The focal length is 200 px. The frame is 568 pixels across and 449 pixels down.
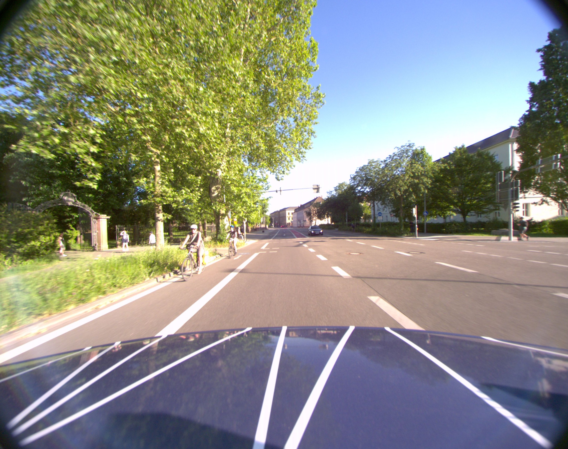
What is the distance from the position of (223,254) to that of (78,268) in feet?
26.0

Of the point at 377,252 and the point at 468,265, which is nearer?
the point at 468,265

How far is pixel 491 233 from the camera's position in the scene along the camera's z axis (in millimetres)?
22117

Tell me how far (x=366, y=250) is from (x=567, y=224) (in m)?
20.6

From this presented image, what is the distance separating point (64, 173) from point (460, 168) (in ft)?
148

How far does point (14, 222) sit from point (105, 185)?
1173 cm

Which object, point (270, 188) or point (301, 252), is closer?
point (301, 252)

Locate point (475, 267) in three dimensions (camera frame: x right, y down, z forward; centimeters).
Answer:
(675, 145, 707)

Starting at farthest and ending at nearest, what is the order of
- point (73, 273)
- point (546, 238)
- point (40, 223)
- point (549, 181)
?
point (549, 181) → point (546, 238) → point (40, 223) → point (73, 273)

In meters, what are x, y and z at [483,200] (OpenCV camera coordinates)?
(23.42, -3.10, 23.52)

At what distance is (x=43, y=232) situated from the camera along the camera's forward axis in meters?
11.7

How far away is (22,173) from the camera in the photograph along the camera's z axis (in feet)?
81.1

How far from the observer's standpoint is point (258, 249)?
1501cm

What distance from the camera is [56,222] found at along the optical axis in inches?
516

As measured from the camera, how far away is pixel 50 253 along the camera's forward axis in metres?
12.2

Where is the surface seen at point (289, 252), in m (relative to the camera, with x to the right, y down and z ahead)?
(0.29, 1.64, 13.00)

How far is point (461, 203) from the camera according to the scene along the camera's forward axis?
23.2m

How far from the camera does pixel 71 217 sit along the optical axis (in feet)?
74.4

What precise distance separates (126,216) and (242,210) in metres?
28.0

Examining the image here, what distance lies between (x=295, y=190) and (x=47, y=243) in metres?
18.6

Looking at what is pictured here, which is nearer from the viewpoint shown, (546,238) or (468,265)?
(468,265)

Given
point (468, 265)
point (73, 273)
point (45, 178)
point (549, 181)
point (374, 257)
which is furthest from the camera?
point (45, 178)

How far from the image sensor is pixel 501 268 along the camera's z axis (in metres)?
6.90
